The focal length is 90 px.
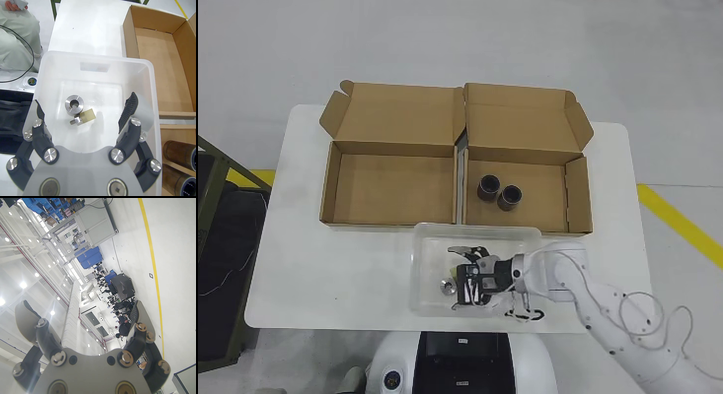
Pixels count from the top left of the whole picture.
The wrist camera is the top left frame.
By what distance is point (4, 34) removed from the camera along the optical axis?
12.47 inches

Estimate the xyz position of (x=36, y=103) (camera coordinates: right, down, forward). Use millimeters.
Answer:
(-71, 7, 95)

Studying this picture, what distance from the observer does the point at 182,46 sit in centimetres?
30.5

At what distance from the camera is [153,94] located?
15.2 centimetres

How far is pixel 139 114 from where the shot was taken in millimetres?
87

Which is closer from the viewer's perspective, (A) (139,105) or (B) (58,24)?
(A) (139,105)

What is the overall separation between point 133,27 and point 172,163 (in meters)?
0.359

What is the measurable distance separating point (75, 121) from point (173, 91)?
29.2cm

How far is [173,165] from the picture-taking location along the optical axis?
0.224 metres

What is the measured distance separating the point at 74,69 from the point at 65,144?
16.9 centimetres

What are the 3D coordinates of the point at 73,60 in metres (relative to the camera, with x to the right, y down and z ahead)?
(-0.046, -0.068, 0.156)

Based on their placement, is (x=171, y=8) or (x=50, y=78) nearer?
(x=50, y=78)

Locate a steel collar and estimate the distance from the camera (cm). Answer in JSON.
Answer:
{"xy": [74, 104], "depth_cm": 18.4}

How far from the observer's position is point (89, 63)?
0.545 feet

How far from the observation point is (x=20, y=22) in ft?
1.219

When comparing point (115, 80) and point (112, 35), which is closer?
point (115, 80)

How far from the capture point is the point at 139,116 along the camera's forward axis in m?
0.087

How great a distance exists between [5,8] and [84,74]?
1.886 ft
